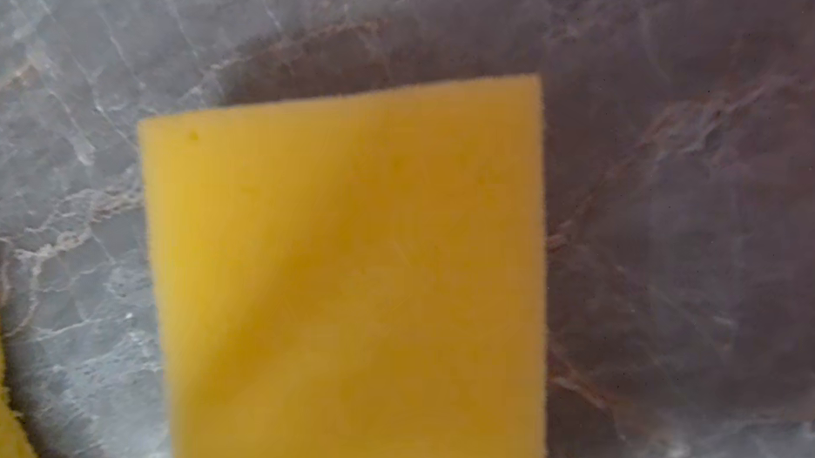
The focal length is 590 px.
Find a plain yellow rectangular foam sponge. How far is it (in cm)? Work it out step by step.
Location: (341, 220)
Edges: (167, 387), (543, 378)
Apparent size = sqrt((543 - 167)^2 + (387 - 378)^2) = 376 px
Physical size: about 6.7 cm
Distance from the camera = focal length * physical size / apparent size = 590 * 6.7 / 376 = 10.5 cm
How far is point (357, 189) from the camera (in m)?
0.10
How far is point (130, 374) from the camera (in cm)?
14.8
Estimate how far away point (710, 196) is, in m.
0.11
